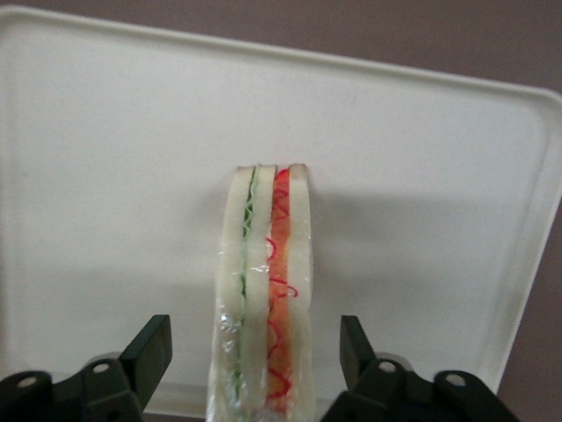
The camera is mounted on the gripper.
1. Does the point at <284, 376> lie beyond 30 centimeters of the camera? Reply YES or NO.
NO
